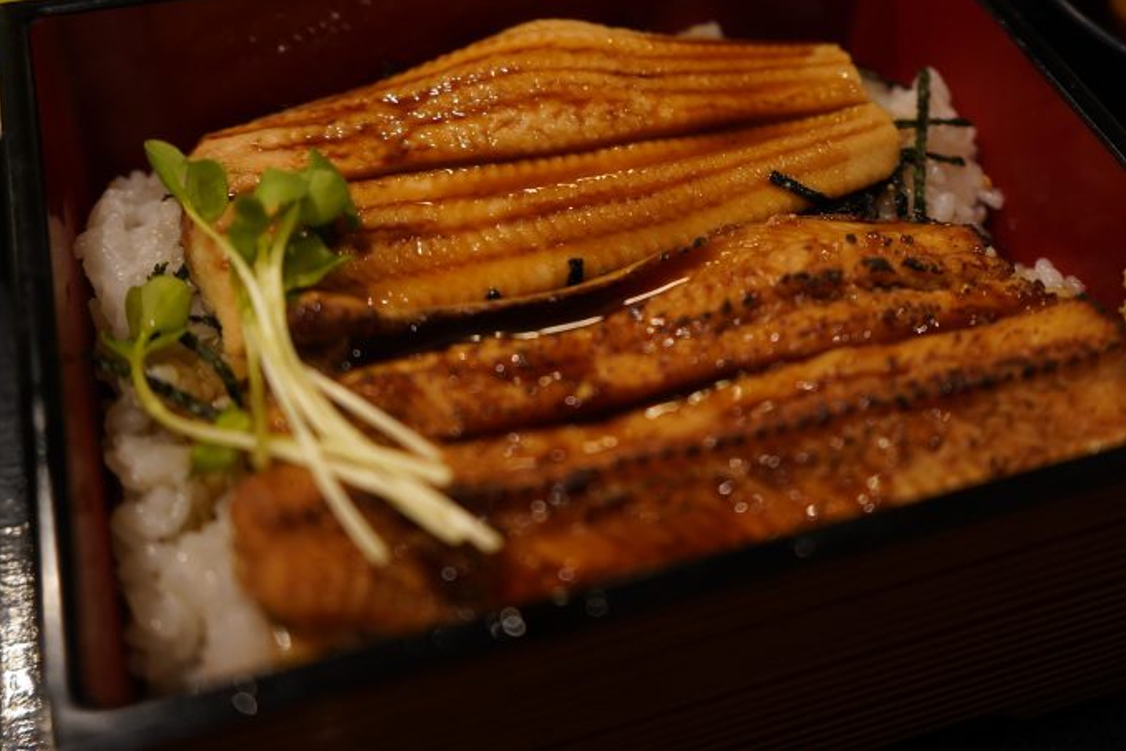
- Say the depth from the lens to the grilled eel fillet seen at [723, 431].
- That's 203 mm.
